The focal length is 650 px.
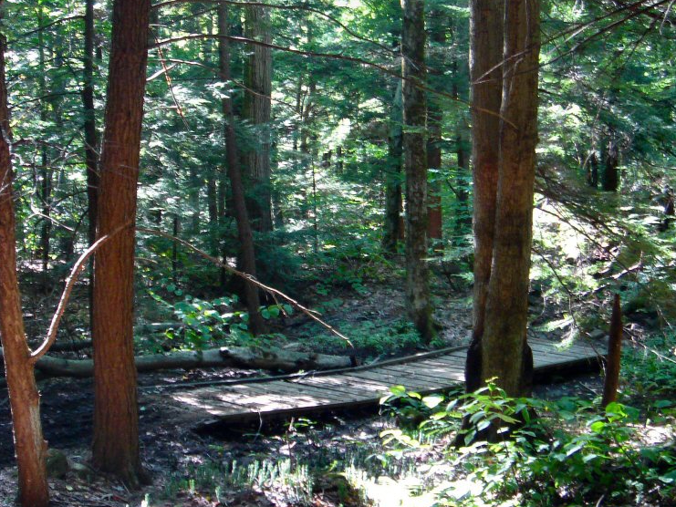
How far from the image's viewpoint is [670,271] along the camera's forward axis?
23.9 ft

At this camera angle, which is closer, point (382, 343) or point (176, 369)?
point (176, 369)

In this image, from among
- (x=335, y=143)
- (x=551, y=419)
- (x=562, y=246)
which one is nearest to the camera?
(x=551, y=419)

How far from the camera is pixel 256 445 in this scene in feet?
26.4

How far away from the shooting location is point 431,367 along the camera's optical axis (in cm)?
1112

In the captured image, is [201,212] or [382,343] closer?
[382,343]

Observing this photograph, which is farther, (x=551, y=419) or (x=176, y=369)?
(x=176, y=369)

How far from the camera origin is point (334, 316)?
16.0m

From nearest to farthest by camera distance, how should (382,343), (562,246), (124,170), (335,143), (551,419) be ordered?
(124,170)
(551,419)
(562,246)
(382,343)
(335,143)

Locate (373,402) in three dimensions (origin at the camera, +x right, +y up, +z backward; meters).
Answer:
(0.50, -2.13, -9.39)

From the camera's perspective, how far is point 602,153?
42.8 ft

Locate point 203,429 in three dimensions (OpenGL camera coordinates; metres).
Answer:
(-1.66, -2.17, -8.00)

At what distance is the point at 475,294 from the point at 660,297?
6.28 feet

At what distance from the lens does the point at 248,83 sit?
1623 cm

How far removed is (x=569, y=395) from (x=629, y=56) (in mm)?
6960

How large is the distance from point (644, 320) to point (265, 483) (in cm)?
1140

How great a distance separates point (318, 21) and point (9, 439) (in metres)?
18.8

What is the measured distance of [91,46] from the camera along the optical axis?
1001 centimetres

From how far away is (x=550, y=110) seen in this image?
10.1 m

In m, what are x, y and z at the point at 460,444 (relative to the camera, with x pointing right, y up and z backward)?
(1.28, -2.02, -7.01)

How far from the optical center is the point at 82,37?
36.9 feet

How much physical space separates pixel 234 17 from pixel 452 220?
1008 cm

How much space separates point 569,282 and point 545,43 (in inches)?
208
